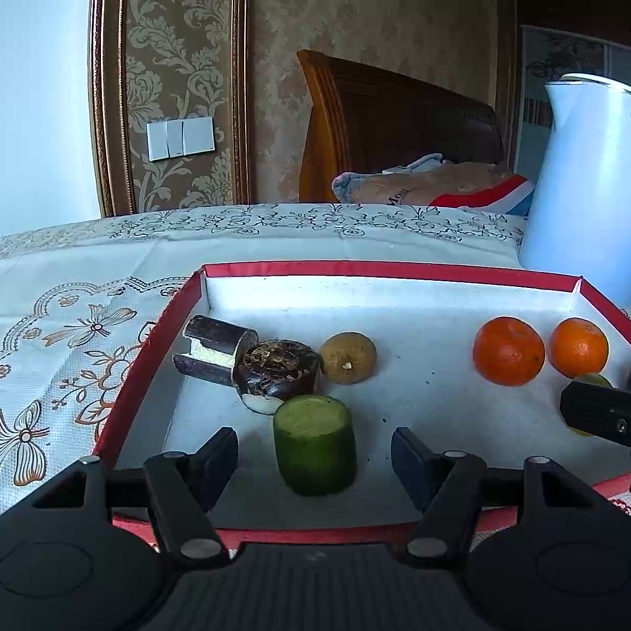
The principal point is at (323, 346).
What is the camera-relative position of the white kettle, in inches, with the axes x right, y down, z forward?
Answer: [10.6, -4.6, 11.2]
